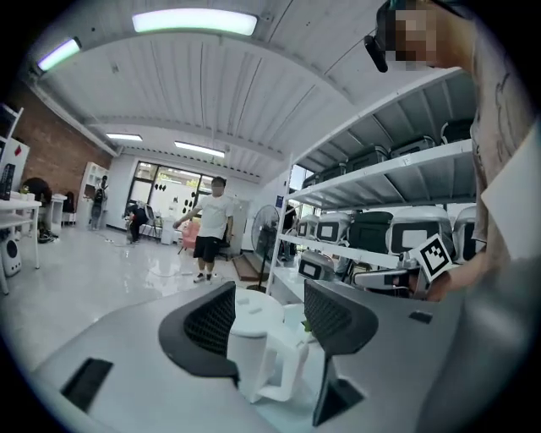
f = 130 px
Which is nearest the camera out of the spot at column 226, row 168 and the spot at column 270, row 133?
The spot at column 270, row 133

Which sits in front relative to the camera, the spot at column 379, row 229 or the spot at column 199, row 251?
The spot at column 379, row 229

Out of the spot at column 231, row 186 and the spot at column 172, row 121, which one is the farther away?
The spot at column 231, row 186

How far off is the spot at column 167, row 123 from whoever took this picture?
1.91 m

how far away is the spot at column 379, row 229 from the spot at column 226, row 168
4.43 m

